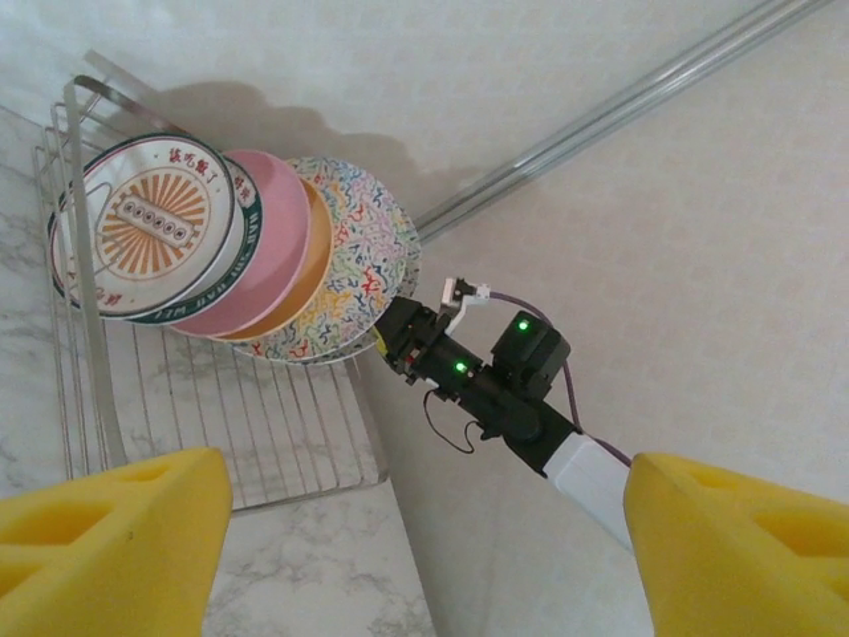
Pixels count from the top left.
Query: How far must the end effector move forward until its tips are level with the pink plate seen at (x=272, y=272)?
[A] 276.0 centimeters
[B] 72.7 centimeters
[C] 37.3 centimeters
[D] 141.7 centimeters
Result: [C]
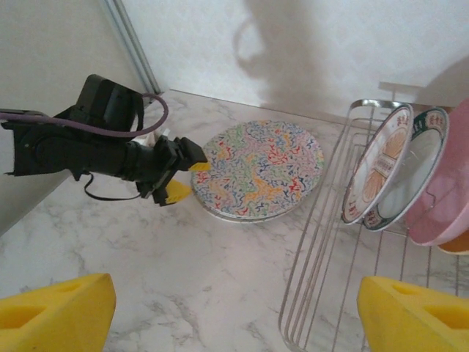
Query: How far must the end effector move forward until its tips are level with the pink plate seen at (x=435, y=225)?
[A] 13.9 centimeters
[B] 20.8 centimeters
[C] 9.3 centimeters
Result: [B]
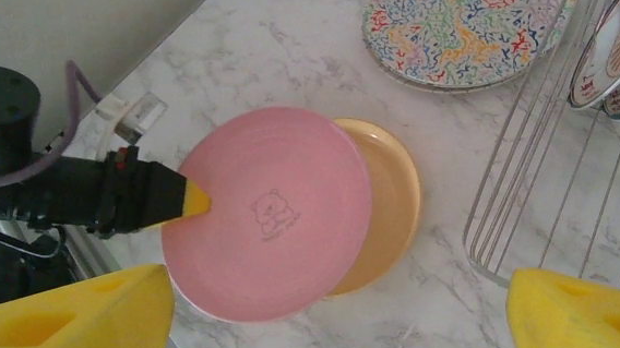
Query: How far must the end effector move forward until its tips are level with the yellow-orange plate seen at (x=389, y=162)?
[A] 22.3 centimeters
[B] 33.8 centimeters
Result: [B]
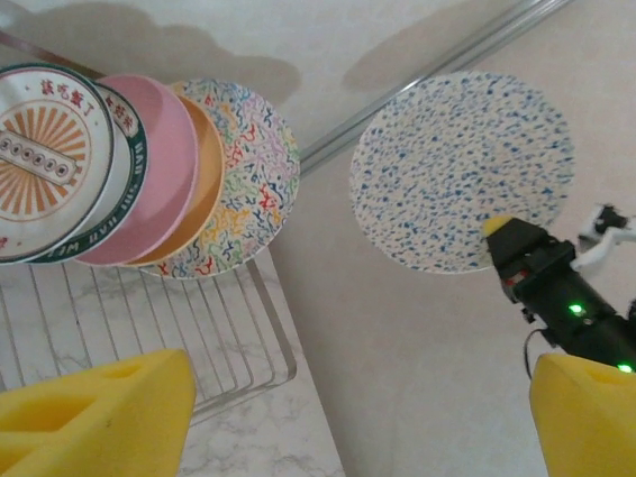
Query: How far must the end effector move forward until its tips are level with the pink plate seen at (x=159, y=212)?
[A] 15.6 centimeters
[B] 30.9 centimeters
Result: [B]
